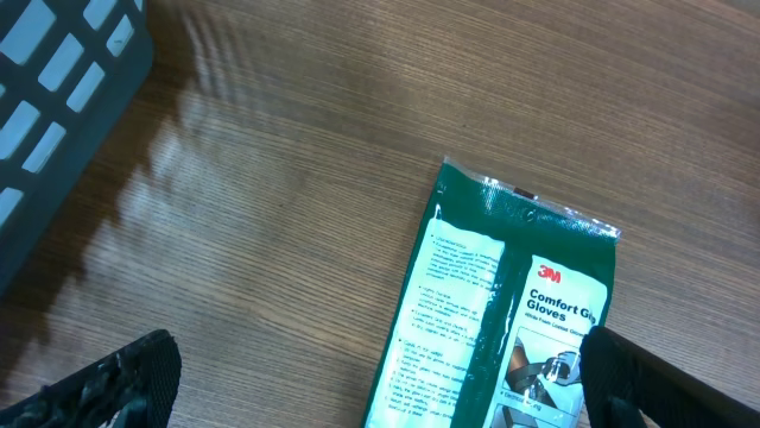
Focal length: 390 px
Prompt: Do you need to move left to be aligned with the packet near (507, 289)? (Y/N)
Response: N

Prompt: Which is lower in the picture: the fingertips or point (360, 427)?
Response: In the picture, point (360, 427) appears lower than the fingertips.

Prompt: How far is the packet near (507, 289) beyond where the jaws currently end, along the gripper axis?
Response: Looks like 0.126 m.

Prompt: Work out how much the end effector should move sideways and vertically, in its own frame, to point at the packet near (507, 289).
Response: It's 0.079 m right and 0.076 m down.

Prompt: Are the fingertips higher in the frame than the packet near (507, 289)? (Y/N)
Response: N.

